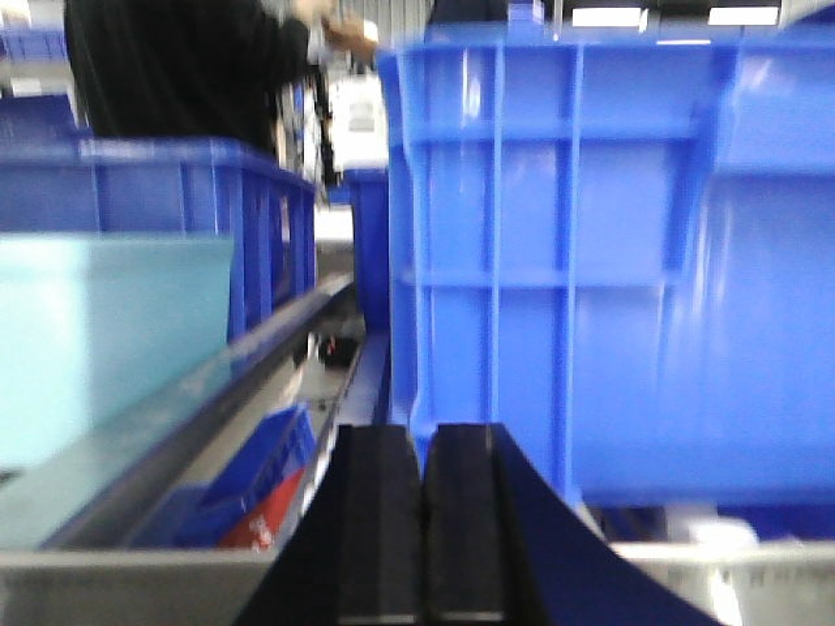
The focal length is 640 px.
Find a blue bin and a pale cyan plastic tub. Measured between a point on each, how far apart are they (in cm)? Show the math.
Blue bin: at (613, 228), depth ~ 23.7 cm
Pale cyan plastic tub: at (108, 316), depth ~ 31.4 cm
Gap across the image ~ 22.3 cm
Depth gap = 31.4 - 23.7 = 7.7 cm
Distance = sqrt(gap across the image**2 + depth gap**2) = sqrt(22.3**2 + 7.7**2) = 23.6 cm
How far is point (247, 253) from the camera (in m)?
0.541
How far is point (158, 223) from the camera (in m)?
0.505
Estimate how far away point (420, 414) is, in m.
0.253
